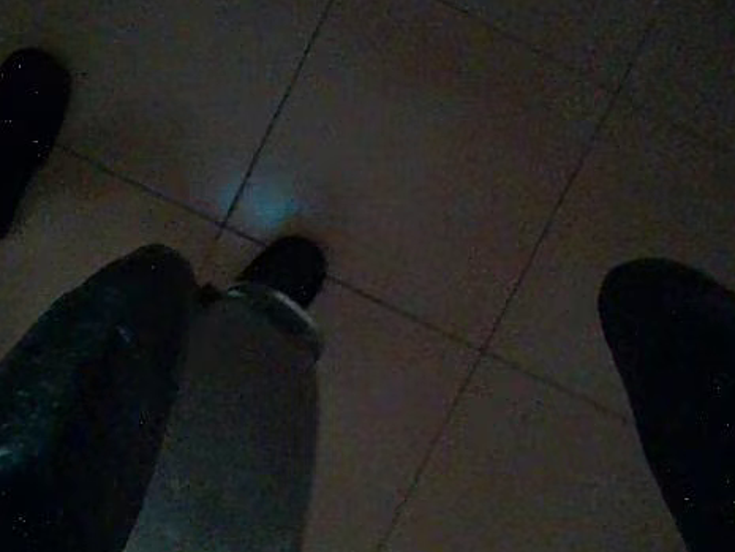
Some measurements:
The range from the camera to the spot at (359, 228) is 0.631m.
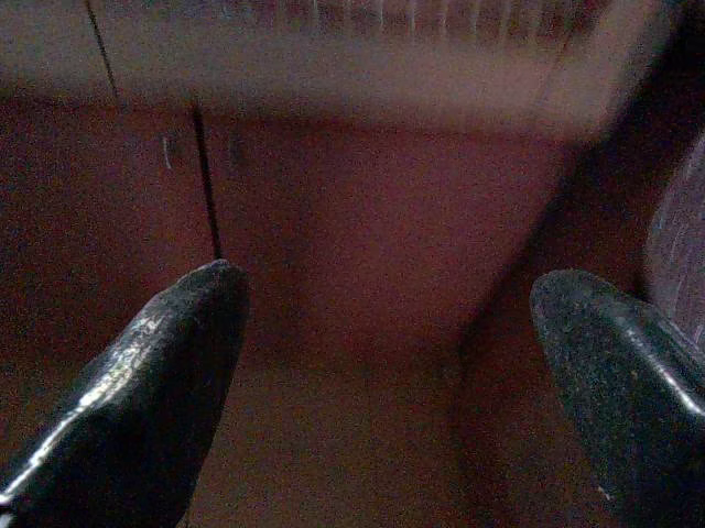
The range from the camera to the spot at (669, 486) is 0.061m.
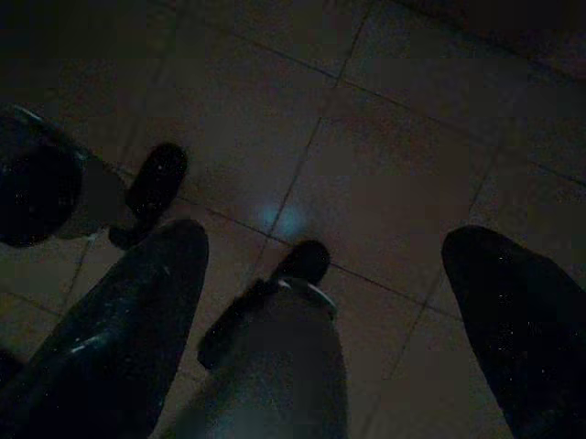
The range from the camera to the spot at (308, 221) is 0.628m.
